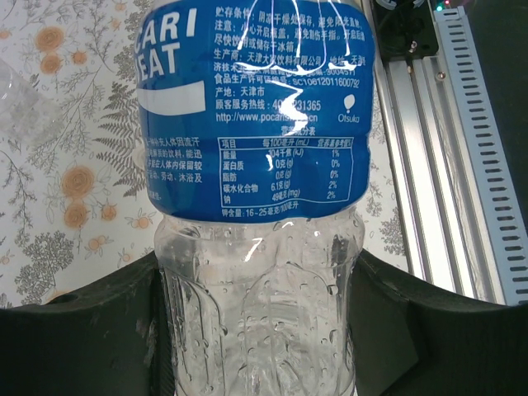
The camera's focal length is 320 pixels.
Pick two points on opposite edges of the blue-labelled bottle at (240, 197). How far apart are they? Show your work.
True size ≈ 5.4 cm
Endpoints: (149, 197), (360, 197)
Size in pixels = 360 - 149 = 211 px
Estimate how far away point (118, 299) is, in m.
0.08
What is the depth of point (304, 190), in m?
0.07
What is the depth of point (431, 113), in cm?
38.9
